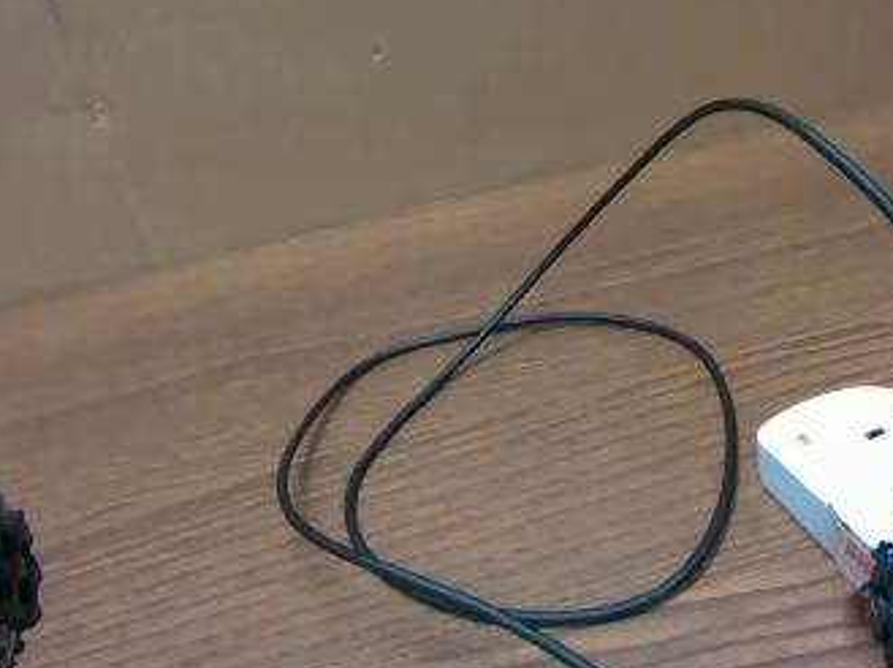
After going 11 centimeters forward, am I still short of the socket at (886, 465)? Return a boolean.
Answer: true
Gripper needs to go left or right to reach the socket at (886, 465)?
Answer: right
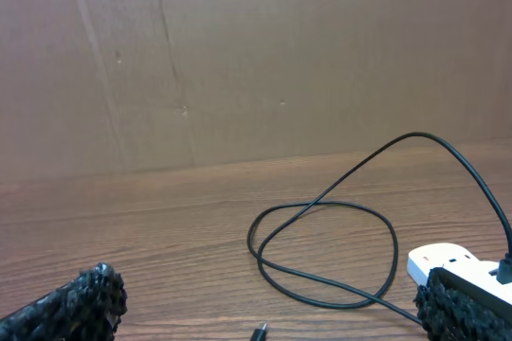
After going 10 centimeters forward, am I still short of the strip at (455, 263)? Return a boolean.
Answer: true
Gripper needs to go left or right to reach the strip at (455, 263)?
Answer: right
